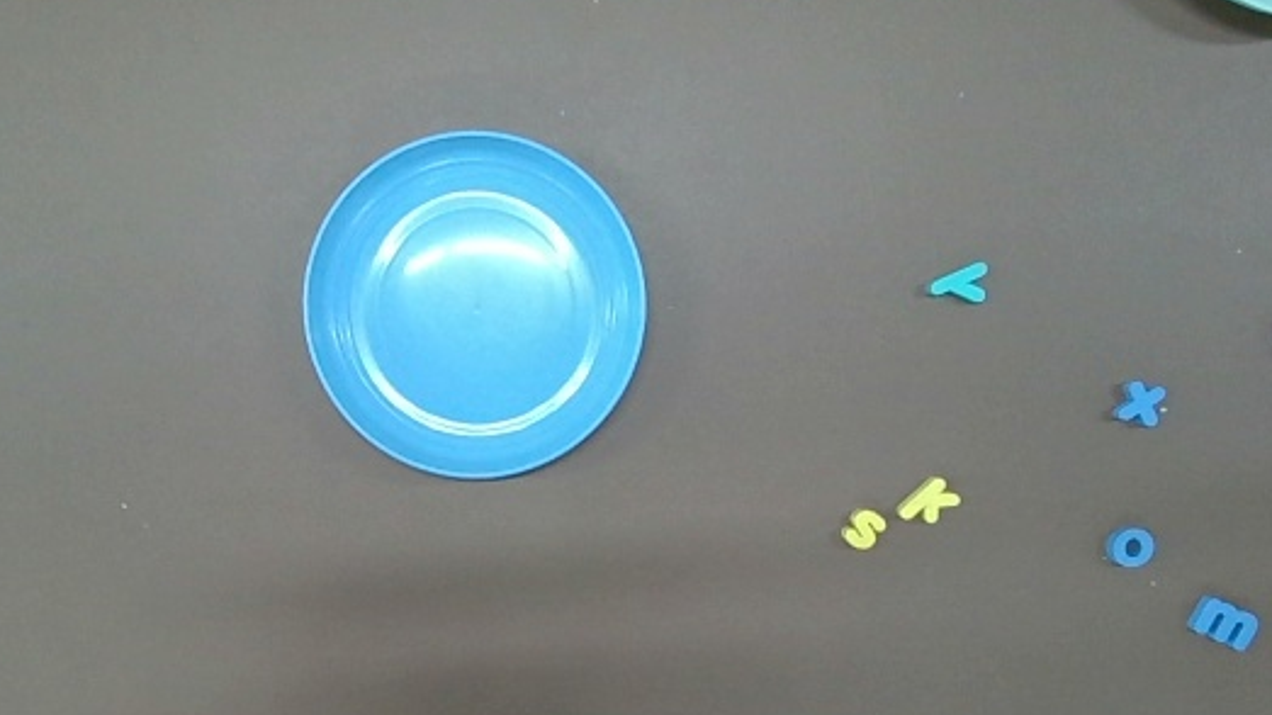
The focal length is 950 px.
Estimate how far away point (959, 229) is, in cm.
55.4
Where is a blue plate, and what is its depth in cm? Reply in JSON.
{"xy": [475, 293], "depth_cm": 56.0}
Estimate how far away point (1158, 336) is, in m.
0.56
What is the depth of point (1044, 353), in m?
0.56
